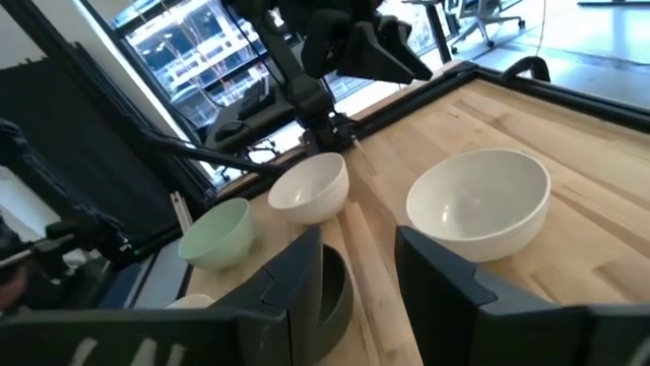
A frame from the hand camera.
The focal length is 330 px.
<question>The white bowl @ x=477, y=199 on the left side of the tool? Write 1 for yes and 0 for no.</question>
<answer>0</answer>
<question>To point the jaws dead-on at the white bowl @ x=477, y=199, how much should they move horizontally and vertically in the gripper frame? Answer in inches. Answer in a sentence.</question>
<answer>You'd move 7.3 inches right and 4.7 inches down.</answer>
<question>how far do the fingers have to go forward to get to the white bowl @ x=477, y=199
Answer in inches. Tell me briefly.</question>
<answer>Something like 12.3 inches.</answer>
